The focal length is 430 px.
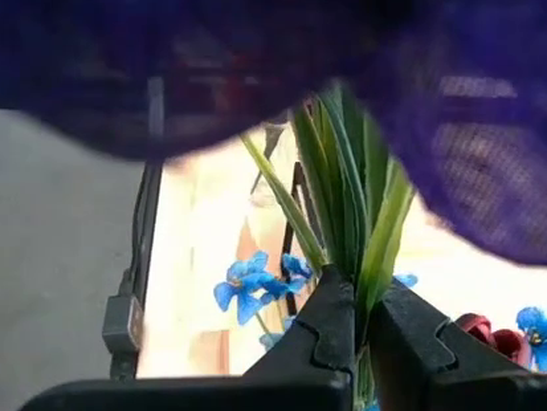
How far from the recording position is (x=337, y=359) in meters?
0.060

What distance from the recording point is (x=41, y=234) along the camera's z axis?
155.7 centimetres

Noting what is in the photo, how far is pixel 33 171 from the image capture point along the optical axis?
1.763 metres

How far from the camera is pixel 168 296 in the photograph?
0.527 metres

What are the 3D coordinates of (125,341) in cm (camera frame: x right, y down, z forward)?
(-14.7, 13.7, 44.8)

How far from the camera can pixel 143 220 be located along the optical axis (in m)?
0.605

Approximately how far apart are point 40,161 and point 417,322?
1.983 meters

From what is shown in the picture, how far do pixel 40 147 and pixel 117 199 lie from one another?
0.449 meters

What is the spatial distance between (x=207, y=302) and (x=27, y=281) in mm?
1135

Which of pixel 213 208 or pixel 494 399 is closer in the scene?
pixel 494 399

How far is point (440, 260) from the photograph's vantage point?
413mm

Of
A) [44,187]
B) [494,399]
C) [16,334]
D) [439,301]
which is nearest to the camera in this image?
[494,399]

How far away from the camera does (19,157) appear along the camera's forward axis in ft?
5.956

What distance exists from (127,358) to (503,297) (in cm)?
38.6

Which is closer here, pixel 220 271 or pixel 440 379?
pixel 440 379

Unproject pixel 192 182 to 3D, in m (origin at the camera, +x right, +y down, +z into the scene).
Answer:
(-0.119, -0.035, 0.665)

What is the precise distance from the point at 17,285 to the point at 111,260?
0.271 m

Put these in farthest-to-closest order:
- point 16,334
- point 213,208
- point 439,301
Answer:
point 16,334
point 213,208
point 439,301

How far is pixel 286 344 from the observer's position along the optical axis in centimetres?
6.7

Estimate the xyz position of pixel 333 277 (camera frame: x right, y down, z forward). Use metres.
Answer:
(0.014, 0.016, 0.096)

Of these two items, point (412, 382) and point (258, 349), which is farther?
point (258, 349)

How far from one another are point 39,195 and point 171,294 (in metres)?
1.369

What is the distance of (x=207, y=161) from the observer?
70.2 cm
